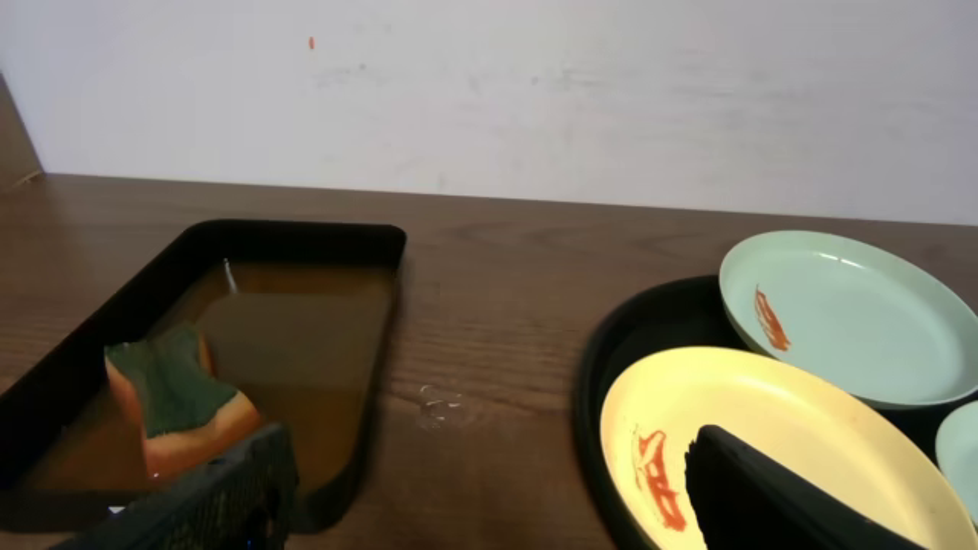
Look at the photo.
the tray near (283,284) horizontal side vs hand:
Left
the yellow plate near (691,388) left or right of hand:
Right
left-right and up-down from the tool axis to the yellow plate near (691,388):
Right 134 mm; down 144 mm
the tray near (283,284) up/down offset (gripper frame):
Down 120 mm
